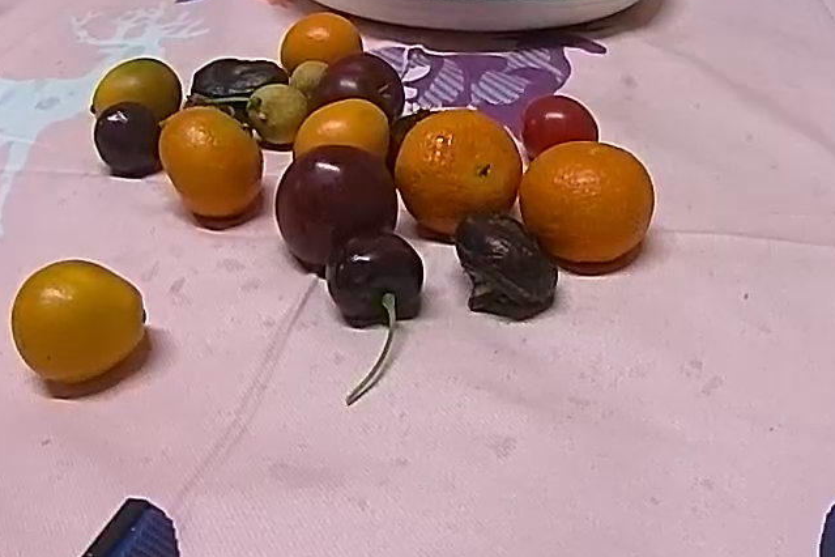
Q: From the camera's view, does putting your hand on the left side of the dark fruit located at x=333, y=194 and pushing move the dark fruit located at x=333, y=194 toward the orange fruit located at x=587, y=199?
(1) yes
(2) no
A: (1) yes
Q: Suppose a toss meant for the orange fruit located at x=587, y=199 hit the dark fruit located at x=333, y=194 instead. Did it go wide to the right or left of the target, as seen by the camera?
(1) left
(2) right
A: (1) left
